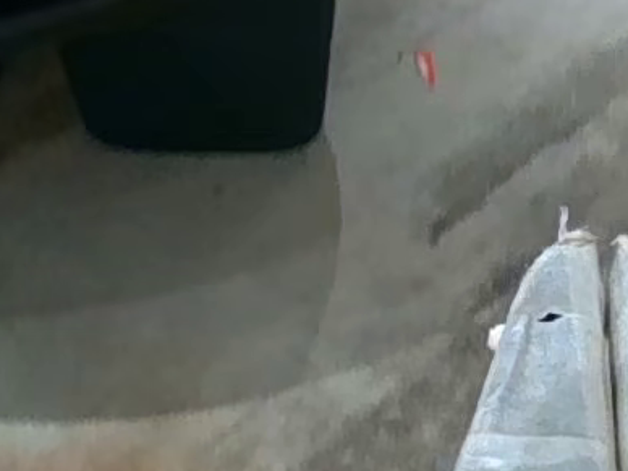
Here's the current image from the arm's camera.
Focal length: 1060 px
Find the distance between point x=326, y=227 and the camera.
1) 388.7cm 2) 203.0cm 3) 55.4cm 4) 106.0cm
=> 4)
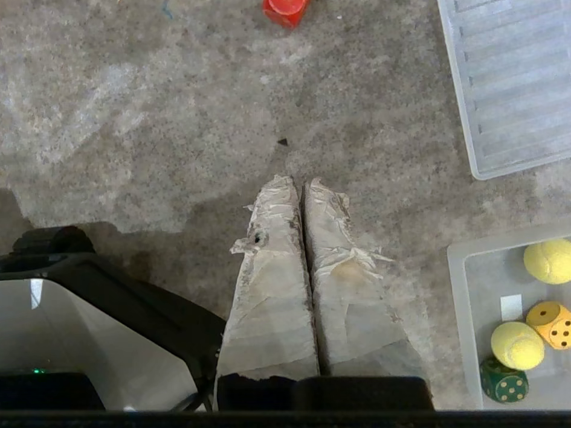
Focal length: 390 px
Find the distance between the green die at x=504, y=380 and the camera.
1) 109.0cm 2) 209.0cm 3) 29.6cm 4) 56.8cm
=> 4)
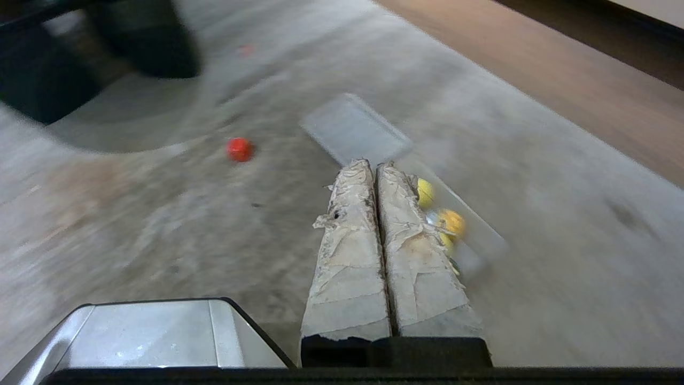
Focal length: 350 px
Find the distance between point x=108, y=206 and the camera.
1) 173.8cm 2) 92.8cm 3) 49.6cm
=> 2)
